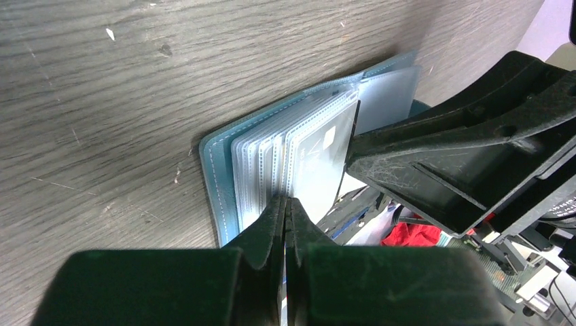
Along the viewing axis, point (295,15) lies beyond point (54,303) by eight centimetres.
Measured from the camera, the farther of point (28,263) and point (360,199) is point (360,199).
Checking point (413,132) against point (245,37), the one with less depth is point (245,37).
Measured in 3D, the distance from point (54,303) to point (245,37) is nine centimetres.
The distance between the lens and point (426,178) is seventeen centimetres.
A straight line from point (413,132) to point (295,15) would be ten centimetres long.
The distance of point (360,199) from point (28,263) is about twenty-seven centimetres.
